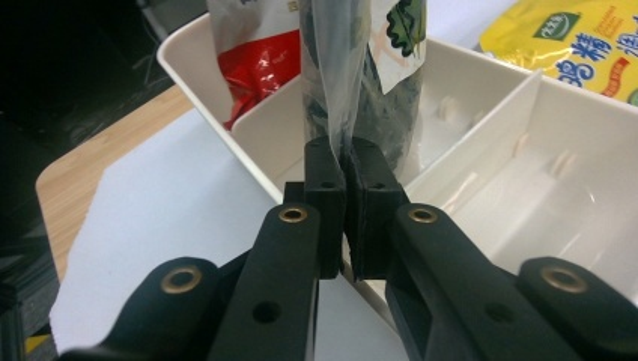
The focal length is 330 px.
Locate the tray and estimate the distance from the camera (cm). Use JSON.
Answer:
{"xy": [518, 122], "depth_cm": 17.1}

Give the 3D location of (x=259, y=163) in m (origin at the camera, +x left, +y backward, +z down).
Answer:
(0.038, -0.210, -0.011)

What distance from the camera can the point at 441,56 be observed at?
0.201 metres

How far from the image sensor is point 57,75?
133.9 cm

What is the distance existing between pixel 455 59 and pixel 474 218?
95 mm

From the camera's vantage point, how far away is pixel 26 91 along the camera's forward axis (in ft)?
4.335

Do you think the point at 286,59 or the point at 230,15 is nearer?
the point at 230,15

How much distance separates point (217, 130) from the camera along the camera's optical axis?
0.148 m

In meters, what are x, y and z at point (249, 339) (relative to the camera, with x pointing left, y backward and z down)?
(0.010, -0.048, 0.024)

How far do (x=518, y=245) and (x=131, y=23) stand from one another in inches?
71.19

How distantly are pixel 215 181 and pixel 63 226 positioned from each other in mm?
149

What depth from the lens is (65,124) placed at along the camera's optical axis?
58.70 inches

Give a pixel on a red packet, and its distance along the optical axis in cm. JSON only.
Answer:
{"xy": [259, 63], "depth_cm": 18.9}

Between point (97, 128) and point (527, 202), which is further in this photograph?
point (97, 128)

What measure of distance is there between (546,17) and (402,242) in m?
0.263

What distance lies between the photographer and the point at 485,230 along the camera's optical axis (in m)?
0.173

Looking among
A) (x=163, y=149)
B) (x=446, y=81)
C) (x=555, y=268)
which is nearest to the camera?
(x=555, y=268)

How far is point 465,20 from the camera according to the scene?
0.300 m

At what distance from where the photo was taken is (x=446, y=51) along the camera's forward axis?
19.6cm
